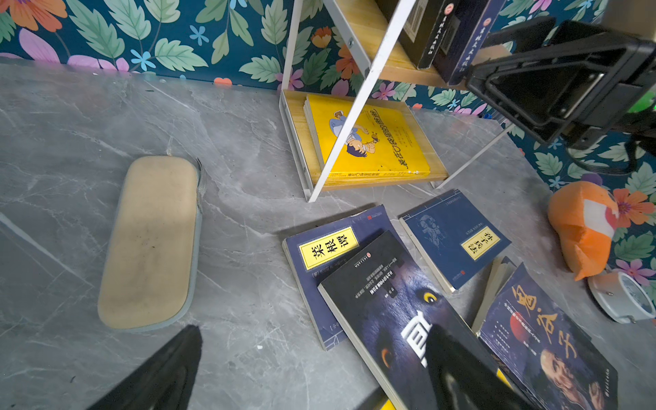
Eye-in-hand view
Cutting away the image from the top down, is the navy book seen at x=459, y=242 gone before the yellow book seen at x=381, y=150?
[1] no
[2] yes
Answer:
1
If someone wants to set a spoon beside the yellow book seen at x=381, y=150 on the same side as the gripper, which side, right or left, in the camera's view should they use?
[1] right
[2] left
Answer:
2
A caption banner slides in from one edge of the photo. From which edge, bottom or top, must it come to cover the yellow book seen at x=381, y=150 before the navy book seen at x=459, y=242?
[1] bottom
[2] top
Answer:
2
